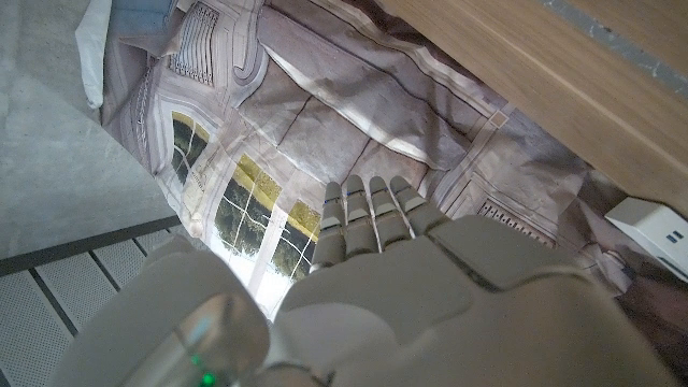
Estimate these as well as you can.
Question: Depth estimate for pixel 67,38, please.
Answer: The camera is 70.6cm from pixel 67,38.

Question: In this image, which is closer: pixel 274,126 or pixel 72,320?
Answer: pixel 274,126

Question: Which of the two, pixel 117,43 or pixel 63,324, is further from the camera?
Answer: Pixel 63,324 is more distant.

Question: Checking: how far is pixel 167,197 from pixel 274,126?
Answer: Around 51.6cm, point to point.

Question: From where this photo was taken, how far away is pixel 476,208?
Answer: Estimated at 50.3cm.

